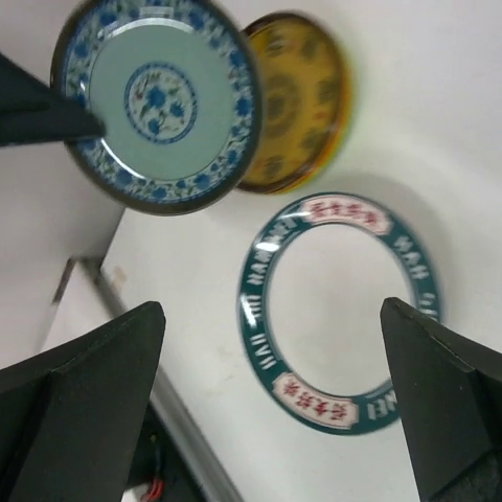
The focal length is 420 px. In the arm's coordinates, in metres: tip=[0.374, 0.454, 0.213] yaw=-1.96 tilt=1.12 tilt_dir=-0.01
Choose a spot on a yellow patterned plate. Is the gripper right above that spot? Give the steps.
Yellow patterned plate: at (306, 77)
Where the gripper would land: (433, 301)
Offset right in the picture ≈ -0.083 m
Offset up in the picture ≈ 0.181 m
Picture right, in the arm's axes = (cos(yaw), sin(yaw)) = (cos(-1.96), sin(-1.96)) = (-0.379, -0.925)
Picture up, in the arm's axes = (-sin(yaw), cos(yaw)) = (0.925, -0.379)
Move = offset right · picture right + offset up · picture up = -0.083 · (-0.379, -0.925) + 0.181 · (0.925, -0.379) = (0.199, 0.008) m
New position = tip + move = (0.374, 0.454) + (0.199, 0.008) = (0.573, 0.462) m
Distance to move = √(0.199² + 0.008²) = 0.199 m
Lined up (within 0.02 m)? 0.199 ≥ 0.02, so no
